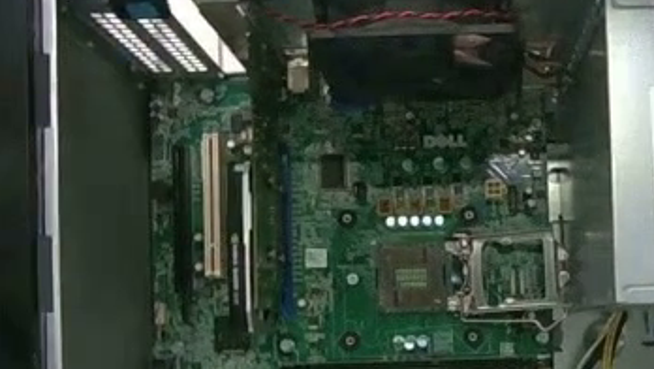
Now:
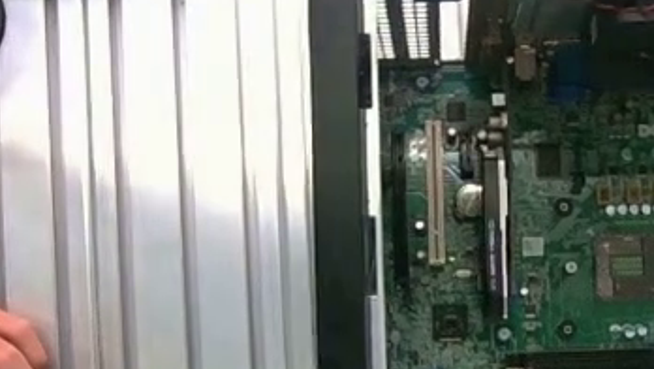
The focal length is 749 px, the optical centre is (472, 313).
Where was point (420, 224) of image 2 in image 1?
[198, 237]
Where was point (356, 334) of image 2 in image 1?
[25, 350]
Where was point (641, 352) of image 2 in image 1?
[423, 364]
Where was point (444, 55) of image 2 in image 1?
[226, 68]
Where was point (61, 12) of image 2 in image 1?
out of view
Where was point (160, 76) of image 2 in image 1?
out of view
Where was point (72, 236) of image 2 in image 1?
out of view
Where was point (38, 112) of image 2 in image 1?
out of view
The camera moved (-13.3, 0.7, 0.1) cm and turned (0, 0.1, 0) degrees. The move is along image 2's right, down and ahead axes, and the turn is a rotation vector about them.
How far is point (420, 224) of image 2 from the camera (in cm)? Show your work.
Same point in image 1: (198, 237)
Lens distortion: small
Corrected for the turn = (198, 237) rotated by (0, -0.1, 0) degrees = (197, 237)
Disparity in x = 197 − 420 = -223 px
Pixels from centre = 197 − 472 = -275 px
Depth = (focal length × move right − pixels from centre × move ahead) / disparity = (749 × (-13.3) − (-275) × 0.1) / (-223) = (-9961.7 − (-27.5)) / (-223) = -9934.2 / (-223) = 44.5 cm
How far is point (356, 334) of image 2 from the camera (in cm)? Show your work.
Same point in image 1: (25, 350)
Lens distortion: small
Corrected for the turn = (25, 350) rotated by (0, -0.1, 0) degrees = (23, 350)
Disparity in x = 23 − 356 = -333 px
Pixels from centre = 23 − 472 = -449 px
Depth = (focal length × move right − pixels from centre × move ahead) / disparity = (749 × (-13.3) − (-449) × 0.1) / (-333) = (-9961.7 − (-44.9)) / (-333) = -9916.8 / (-333) = 29.8 cm
